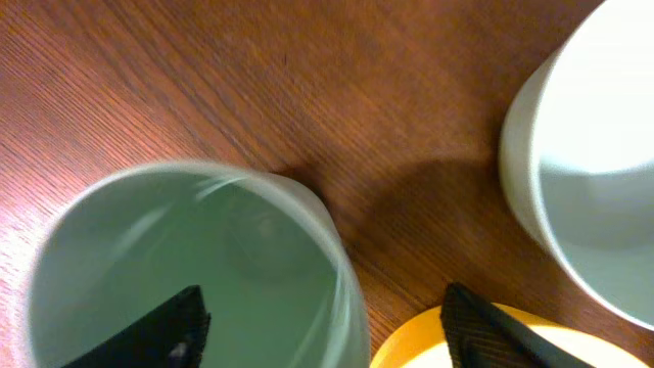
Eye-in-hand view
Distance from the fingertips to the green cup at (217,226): 3 inches.
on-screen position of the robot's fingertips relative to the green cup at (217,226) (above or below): Below.
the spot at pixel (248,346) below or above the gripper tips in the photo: Below.
